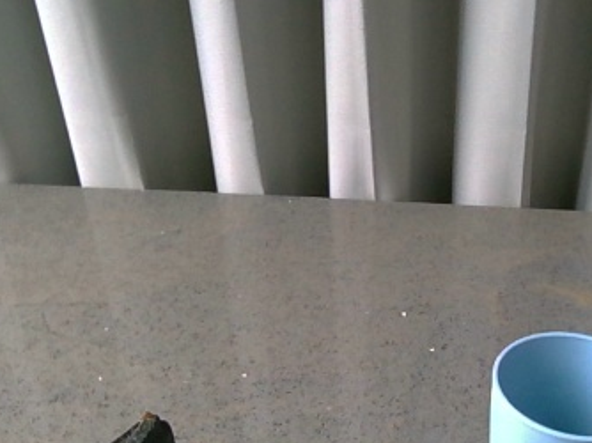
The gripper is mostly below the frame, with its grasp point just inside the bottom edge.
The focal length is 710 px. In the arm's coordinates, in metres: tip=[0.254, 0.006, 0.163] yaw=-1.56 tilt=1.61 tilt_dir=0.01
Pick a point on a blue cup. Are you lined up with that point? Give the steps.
Blue cup: pixel (575, 401)
Where the gripper would land if lowered straight down: below the picture
Error right in the picture: about 0.096 m
Error up in the picture: about 0.228 m
Picture right, in the arm's axes = (cos(yaw), sin(yaw)) = (cos(-1.56), sin(-1.56)) = (0.011, -1.000)
Picture up, in the arm's axes = (-sin(yaw), cos(yaw)) = (1.000, 0.011)
Move = error right * picture right + error up * picture up = 0.096 * (0.011, -1.000) + 0.228 * (1.000, 0.011) = (0.229, -0.093) m
New position = tip + move = (0.254, 0.006) + (0.229, -0.093) = (0.483, -0.087) m
Length of the move = sqrt(0.229^2 + (-0.093)^2) = 0.247 m
Lined up (within 0.02 m)? 0.247 >= 0.02, so no
